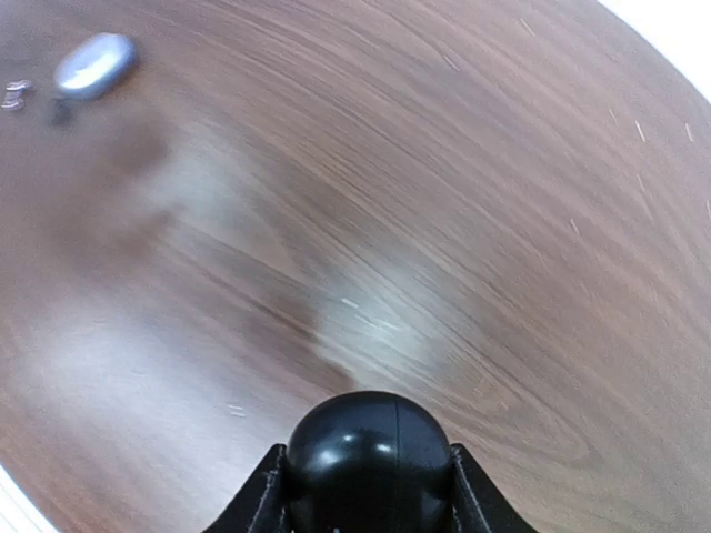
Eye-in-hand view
Judging by eye, the spot at pixel 638,80 is 29.1 cm from the camera.
Between the spot at pixel 79,224 and the spot at pixel 473,68, the object deeper in the scene is the spot at pixel 473,68.
Seen from the camera, of the spot at pixel 306,352 and the spot at pixel 577,54 the further one is the spot at pixel 577,54.
The picture puts the spot at pixel 351,84 at a depth of 25.1 cm.
